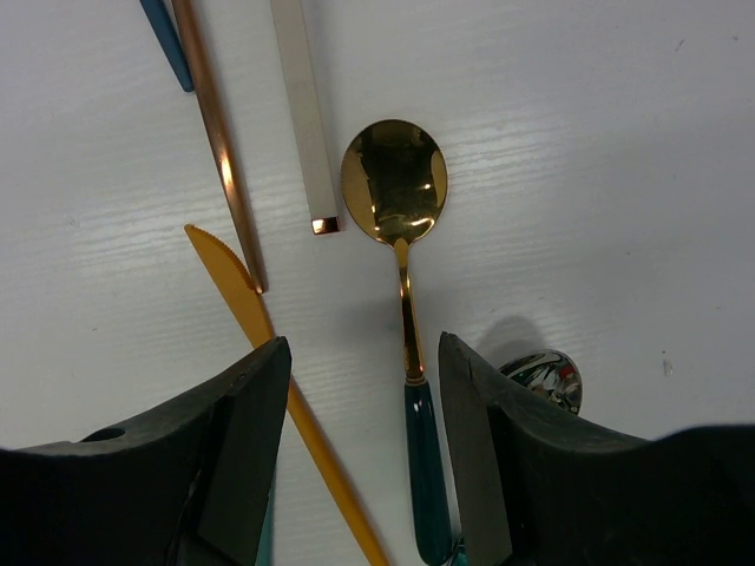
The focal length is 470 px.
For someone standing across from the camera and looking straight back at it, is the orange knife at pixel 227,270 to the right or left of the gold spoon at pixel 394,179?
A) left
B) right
B)
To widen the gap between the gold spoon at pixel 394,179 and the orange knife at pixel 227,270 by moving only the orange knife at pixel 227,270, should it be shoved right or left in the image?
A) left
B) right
A)
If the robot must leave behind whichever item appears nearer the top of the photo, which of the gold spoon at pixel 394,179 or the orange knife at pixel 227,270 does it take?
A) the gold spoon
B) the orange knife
B)
